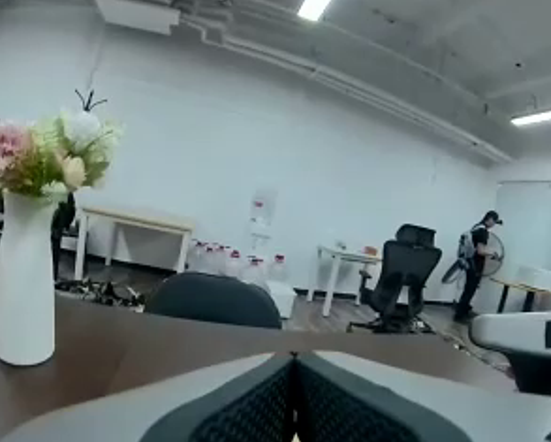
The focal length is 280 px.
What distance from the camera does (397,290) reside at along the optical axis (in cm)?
212.4

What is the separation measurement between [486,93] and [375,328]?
388.4 centimetres

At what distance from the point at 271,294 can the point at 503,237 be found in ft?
12.73

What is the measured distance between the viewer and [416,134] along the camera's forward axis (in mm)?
3765

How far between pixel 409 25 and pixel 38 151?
12.968 ft

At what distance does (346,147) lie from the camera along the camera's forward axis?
3501 mm

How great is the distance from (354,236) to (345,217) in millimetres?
278

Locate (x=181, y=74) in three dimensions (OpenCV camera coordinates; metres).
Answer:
(-1.095, -1.685, 2.981)

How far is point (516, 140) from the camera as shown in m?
3.77

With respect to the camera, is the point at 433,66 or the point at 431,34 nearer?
the point at 431,34

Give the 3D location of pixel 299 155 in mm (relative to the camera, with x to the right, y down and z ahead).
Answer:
(292, -796, 3358)

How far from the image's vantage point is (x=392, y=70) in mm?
3458

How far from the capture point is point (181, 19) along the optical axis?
97.87 inches

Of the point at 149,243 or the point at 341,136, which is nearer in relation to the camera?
the point at 149,243

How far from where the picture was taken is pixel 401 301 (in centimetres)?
223.7

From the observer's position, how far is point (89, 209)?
2107 mm

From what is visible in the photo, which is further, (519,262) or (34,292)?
(519,262)

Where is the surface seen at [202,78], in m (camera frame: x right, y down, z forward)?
(-0.861, -1.654, 3.041)

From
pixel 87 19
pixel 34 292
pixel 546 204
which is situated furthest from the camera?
pixel 546 204

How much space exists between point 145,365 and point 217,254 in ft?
8.34

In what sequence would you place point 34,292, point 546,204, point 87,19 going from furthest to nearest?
point 546,204, point 87,19, point 34,292

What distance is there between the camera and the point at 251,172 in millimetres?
3230

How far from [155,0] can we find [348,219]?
325.3 centimetres
